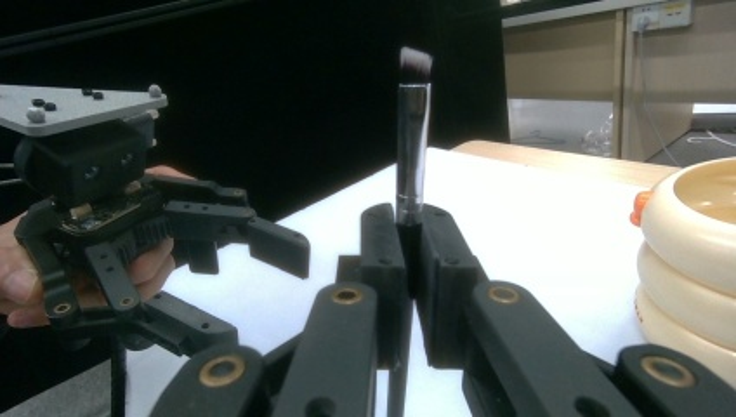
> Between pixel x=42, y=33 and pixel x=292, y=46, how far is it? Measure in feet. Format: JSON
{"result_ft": 2.0}
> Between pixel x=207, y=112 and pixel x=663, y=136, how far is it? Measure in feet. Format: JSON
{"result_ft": 6.0}
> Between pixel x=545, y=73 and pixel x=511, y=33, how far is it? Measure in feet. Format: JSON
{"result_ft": 0.8}
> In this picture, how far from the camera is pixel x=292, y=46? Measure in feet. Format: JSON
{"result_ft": 3.8}
